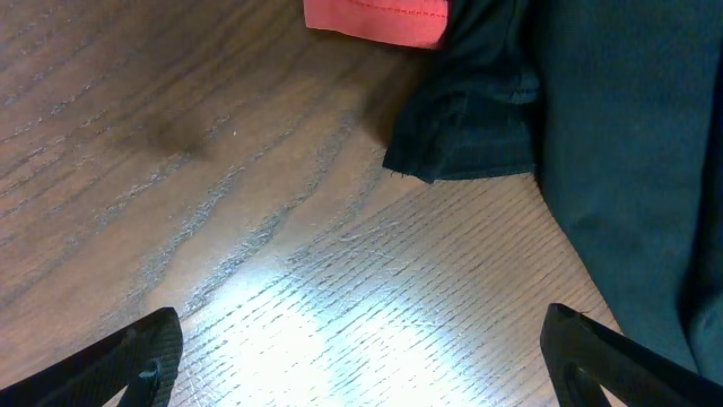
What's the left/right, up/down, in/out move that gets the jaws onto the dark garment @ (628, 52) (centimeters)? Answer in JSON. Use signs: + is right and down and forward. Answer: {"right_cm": 10.7, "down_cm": -6.5, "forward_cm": 8.4}
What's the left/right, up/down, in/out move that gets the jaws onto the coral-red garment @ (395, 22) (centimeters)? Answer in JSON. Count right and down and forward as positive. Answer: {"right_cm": 1.4, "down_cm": -7.6, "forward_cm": 8.4}
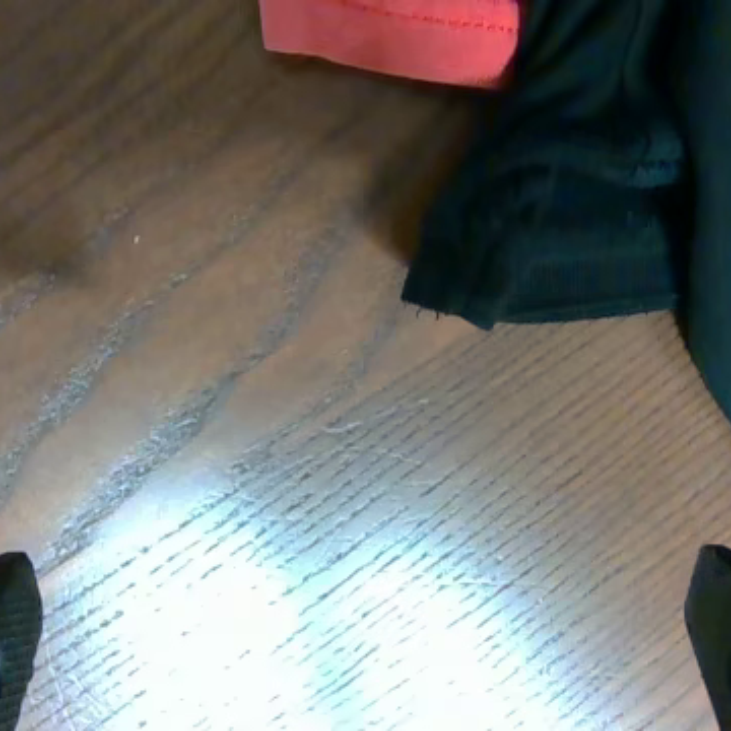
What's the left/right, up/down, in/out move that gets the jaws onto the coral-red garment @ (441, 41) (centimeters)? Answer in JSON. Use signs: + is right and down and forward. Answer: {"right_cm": 1.8, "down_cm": -7.5, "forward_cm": 8.5}
